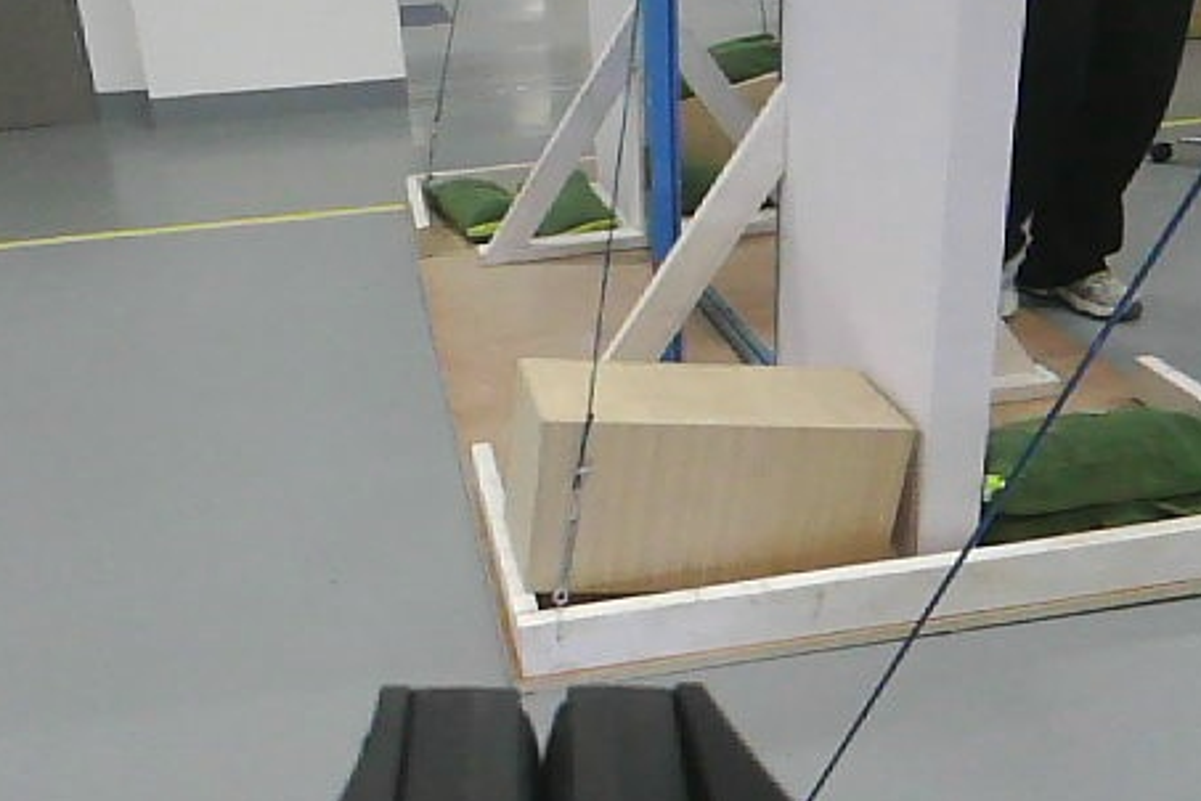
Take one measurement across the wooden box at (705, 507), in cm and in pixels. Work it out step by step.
Actual span: about 28.5 cm
Edges: (703, 585), (710, 367)
Span in the image = sqrt((710 - 703)^2 + (585 - 367)^2) = 218 px
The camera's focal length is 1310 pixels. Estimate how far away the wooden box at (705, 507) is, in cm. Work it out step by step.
Depth = focal length * actual span / span in the image = 1310 * 28.5 / 218 = 171.3 cm
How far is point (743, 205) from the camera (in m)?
2.04
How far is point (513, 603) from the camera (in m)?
1.63
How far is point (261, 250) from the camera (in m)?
3.40
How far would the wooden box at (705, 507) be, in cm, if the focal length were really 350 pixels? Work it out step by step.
Depth = focal length * actual span / span in the image = 350 * 28.5 / 218 = 45.8 cm
